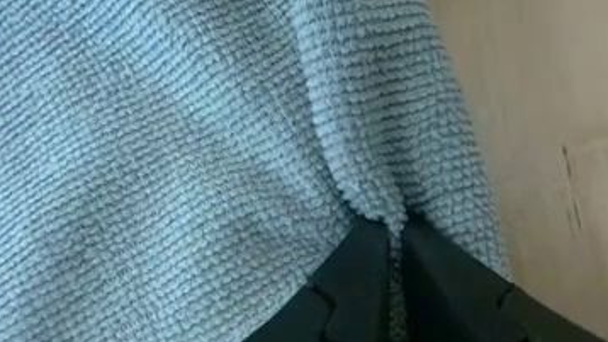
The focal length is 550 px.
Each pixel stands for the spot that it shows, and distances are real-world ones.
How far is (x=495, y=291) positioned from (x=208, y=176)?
70 mm

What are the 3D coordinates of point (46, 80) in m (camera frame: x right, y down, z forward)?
(-0.060, -0.021, 0.133)

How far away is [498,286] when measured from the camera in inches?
2.89

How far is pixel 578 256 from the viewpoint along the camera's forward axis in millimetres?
106

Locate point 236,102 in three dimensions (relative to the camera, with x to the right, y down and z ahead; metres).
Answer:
(-0.015, -0.015, 0.122)

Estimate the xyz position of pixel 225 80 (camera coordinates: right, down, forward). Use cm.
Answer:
(-1.7, -2.0, 12.2)

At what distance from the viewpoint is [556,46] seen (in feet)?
0.367

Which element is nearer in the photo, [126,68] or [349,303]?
[349,303]

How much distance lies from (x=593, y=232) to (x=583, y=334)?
2.07 inches

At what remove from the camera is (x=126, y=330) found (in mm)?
120

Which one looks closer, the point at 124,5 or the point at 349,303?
the point at 349,303

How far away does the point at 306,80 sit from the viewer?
0.119m

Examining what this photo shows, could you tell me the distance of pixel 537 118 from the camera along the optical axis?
0.112 meters

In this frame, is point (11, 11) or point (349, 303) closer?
point (349, 303)

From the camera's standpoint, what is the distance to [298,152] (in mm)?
117

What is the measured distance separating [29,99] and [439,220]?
3.86 inches

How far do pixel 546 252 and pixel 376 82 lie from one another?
0.048 metres

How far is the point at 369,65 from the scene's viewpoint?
10.9 centimetres

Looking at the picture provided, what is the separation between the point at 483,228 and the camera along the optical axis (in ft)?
0.340

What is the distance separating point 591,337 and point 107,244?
0.099m

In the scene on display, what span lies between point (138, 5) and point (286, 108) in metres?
0.042
